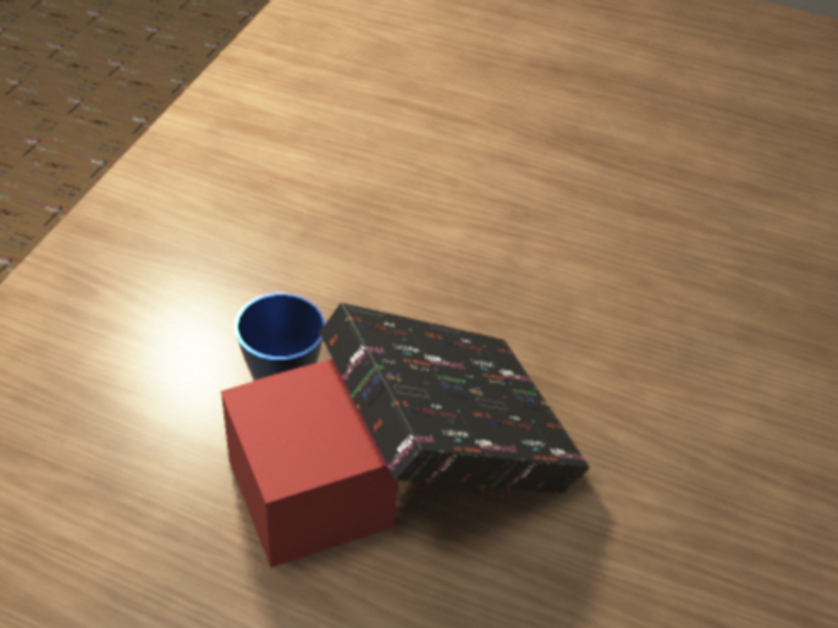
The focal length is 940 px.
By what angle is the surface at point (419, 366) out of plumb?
57 degrees

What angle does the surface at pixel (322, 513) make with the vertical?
0 degrees

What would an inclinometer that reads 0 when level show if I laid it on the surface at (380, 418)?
57 degrees

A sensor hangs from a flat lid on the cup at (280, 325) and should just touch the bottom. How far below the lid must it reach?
6.3 cm

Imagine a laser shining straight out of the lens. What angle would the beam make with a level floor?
46 degrees

